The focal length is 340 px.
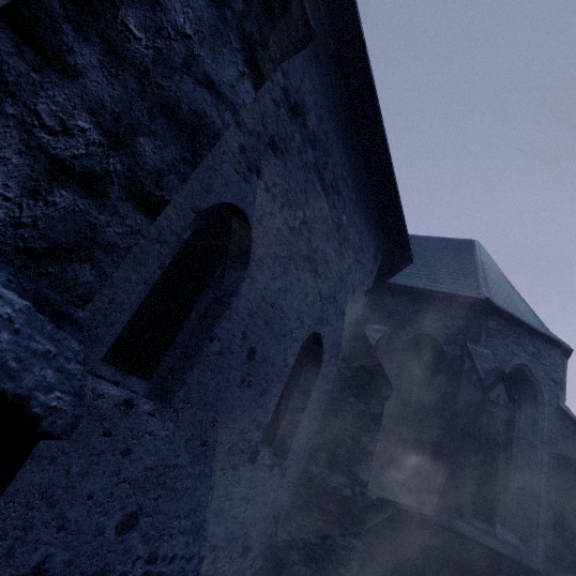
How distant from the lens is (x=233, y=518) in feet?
15.2

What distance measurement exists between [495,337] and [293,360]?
6.17 metres

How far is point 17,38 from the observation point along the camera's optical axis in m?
0.82

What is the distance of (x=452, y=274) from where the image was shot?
417 inches

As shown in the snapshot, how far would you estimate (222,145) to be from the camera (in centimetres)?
342

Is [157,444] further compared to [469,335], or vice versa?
[469,335]

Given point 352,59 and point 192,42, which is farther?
point 352,59

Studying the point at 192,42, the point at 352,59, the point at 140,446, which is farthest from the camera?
the point at 352,59

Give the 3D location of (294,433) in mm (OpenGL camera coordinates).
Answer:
(133, -2366, -5765)

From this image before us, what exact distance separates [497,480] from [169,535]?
556 cm

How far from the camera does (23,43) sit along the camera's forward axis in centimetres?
83

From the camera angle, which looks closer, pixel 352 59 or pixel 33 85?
pixel 33 85

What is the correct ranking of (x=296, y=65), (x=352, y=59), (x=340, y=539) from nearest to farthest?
(x=296, y=65), (x=352, y=59), (x=340, y=539)

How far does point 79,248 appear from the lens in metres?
1.03

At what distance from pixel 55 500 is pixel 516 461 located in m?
9.28

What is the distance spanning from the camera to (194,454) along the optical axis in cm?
382

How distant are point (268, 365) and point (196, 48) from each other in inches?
158

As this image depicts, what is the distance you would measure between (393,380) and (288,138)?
6979 millimetres

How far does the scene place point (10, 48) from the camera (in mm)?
816

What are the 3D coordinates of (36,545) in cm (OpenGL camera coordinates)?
(-177, -181, -263)

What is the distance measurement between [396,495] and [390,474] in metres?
0.55

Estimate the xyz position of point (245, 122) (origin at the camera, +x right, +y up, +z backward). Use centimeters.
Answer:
(-45, 180, -364)

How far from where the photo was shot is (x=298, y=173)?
4633 mm
